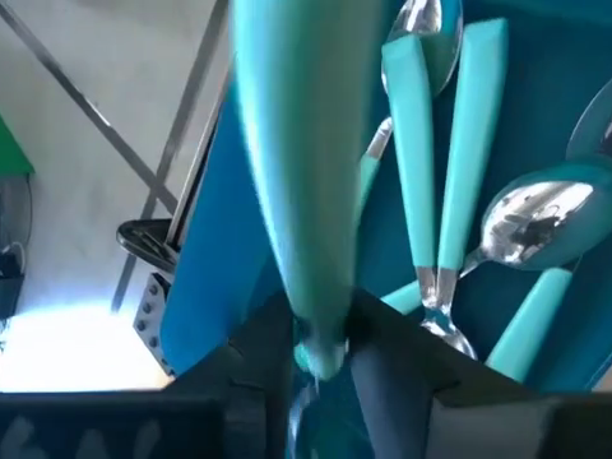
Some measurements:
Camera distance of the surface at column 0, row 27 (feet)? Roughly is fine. Along the camera's viewing axis, the surface at column 0, row 27 is 9 ft out.
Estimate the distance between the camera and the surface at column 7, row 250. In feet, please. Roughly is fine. The depth of the surface at column 7, row 250 is 9 ft.
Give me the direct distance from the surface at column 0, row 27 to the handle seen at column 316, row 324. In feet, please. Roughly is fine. distance from the surface at column 0, row 27 to the handle seen at column 316, row 324 is roughly 11 ft
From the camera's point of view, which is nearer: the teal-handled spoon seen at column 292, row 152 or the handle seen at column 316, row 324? In the comparison between the teal-handled spoon seen at column 292, row 152 and the handle seen at column 316, row 324, the closer to the camera is the teal-handled spoon.
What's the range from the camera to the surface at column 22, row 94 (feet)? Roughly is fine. The depth at the surface at column 22, row 94 is 8 ft.
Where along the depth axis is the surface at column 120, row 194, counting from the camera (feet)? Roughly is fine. The depth at the surface at column 120, row 194 is 6 ft.
